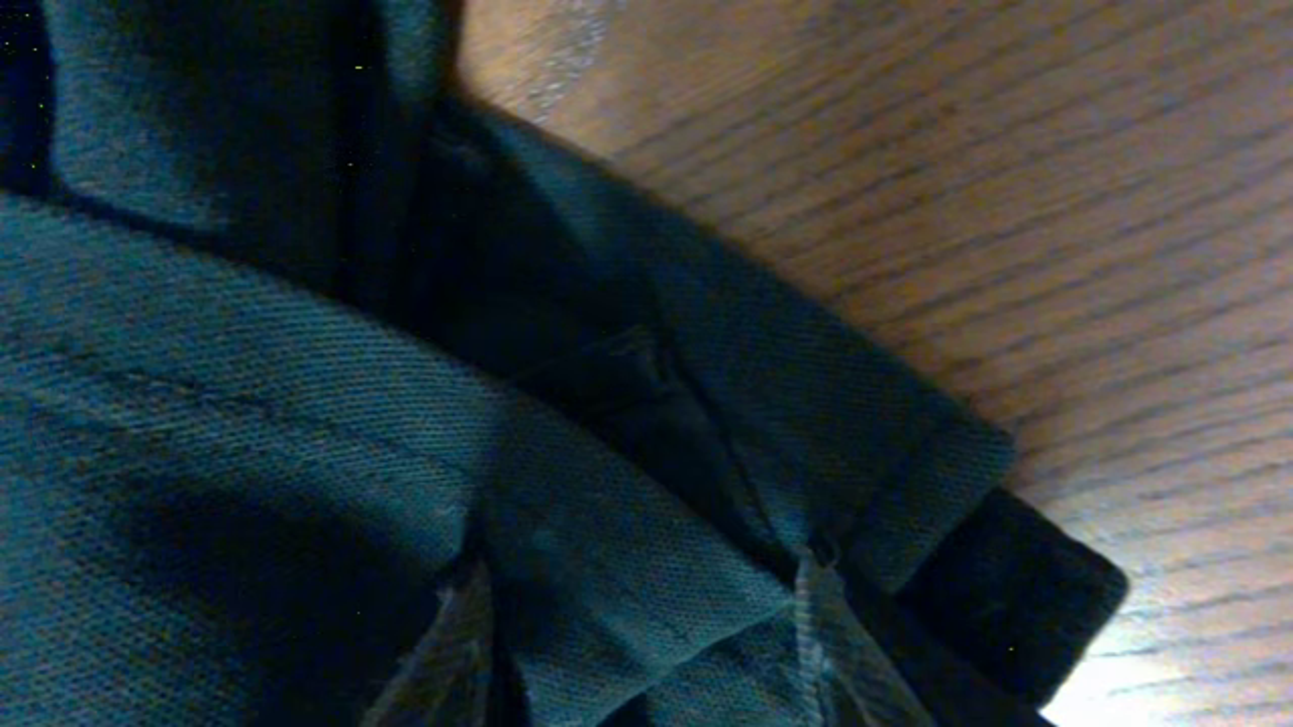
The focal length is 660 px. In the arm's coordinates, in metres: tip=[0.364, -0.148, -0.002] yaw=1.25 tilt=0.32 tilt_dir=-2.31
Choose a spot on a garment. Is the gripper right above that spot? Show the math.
Garment: at (396, 366)
Going straight down, the gripper lands at: (639, 600)
Error right in the image ~ -0.028 m
Error up in the image ~ 0.036 m
Image right, in the arm's axes = (cos(yaw), sin(yaw)) = (cos(1.25), sin(1.25)) = (0.315, 0.949)
Image up, in the arm's axes = (-sin(yaw), cos(yaw)) = (-0.949, 0.315)
Move = error right * image right + error up * image up = -0.028 * (0.315, 0.949) + 0.036 * (-0.949, 0.315) = (-0.043, -0.015) m
Goal = tip + move = (0.364, -0.148) + (-0.043, -0.015) = (0.321, -0.163) m
Distance to move = sqrt((-0.043)**2 + (-0.015)**2) = 0.046 m
Lined up (within 0.02 m)? 0.046 >= 0.02, so no
